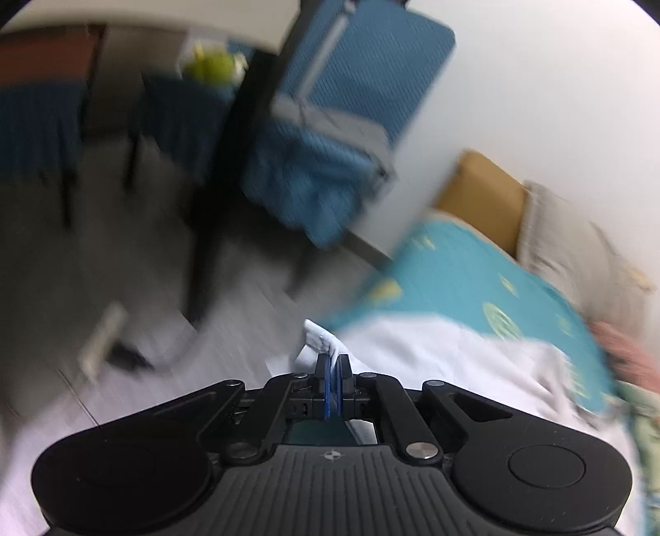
**Question:** Is the blue folding chair @ (x=363, y=95) more remote from the camera than the white T-shirt @ (x=433, y=354)?
**Answer:** yes

**Question:** Is the surface at (x=190, y=158) more remote from the camera than the teal bedsheet @ (x=466, y=271)?
**Answer:** yes

**Question:** Is the surface at (x=433, y=259) more remote from the camera than the surface at (x=251, y=192)?
**Answer:** no

**Question:** Is the surface at (x=95, y=378) more remote from the camera than the surface at (x=295, y=193)?
**Answer:** no

**Question:** From where this photo was taken, how far away is the surface at (x=355, y=208)?
**Answer:** 27.0 in

**Question:** What's the range from the camera to the surface at (x=134, y=104)?
**Answer:** 24.1 in

